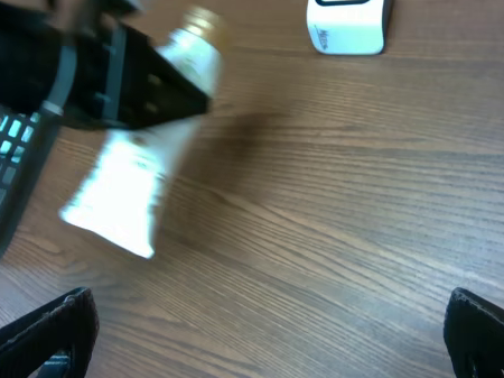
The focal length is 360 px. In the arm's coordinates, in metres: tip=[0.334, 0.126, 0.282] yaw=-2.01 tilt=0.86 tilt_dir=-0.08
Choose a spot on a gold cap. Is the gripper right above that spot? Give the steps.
Gold cap: at (203, 22)
Where the gripper would land: (385, 310)
Offset right in the picture ≈ -0.114 m
Offset up in the picture ≈ 0.241 m
Picture right, in the arm's axes = (cos(yaw), sin(yaw)) = (cos(-2.01), sin(-2.01)) = (-0.425, -0.905)
Picture up, in the arm's axes = (-sin(yaw), cos(yaw)) = (0.905, -0.425)
Move = offset right · picture right + offset up · picture up = -0.114 · (-0.425, -0.905) + 0.241 · (0.905, -0.425) = (0.267, 0.001) m
New position = tip + move = (0.334, 0.126) + (0.267, 0.001) = (0.601, 0.127) m
Length of the move = √(0.267² + 0.001²) = 0.267 m
Lined up (within 0.02 m)? 0.267 ≥ 0.02, so no
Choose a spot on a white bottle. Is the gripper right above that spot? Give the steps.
White bottle: at (113, 208)
Where the gripper would land: (385, 310)
Offset right in the picture ≈ -0.190 m
Offset up in the picture ≈ 0.078 m
Picture right, in the arm's axes = (cos(yaw), sin(yaw)) = (cos(-2.01), sin(-2.01)) = (-0.425, -0.905)
Picture up, in the arm's axes = (-sin(yaw), cos(yaw)) = (0.905, -0.425)
Move = offset right · picture right + offset up · picture up = -0.190 · (-0.425, -0.905) + 0.078 · (0.905, -0.425) = (0.151, 0.139) m
New position = tip + move = (0.334, 0.126) + (0.151, 0.139) = (0.485, 0.265) m
Length of the move = √(0.151² + 0.139²) = 0.205 m
Lined up (within 0.02 m)? 0.205 ≥ 0.02, so no
